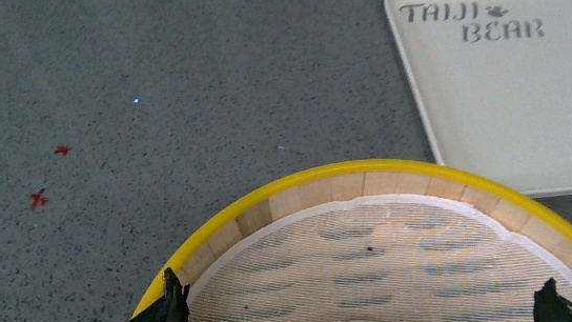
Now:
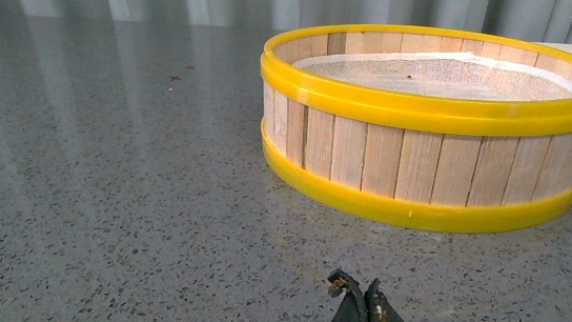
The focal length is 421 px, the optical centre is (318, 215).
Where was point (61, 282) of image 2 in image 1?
out of view
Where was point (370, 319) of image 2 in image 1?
on the gripper
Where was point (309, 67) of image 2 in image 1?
[212, 282]
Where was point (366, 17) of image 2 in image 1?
out of view
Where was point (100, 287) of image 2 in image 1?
out of view
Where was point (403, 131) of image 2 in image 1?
out of view
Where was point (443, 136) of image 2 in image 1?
out of view
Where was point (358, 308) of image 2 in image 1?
on the gripper
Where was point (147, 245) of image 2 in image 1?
out of view
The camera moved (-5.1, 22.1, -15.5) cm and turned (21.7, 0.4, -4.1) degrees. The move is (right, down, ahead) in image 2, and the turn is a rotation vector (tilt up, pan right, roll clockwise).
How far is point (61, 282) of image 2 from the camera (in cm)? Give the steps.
In image 1: out of view, so can't triangulate
Depth ≈ 17.3 cm
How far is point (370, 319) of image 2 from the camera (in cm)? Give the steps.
In image 1: it moves with the camera, so can't triangulate
Depth ≈ 8.5 cm
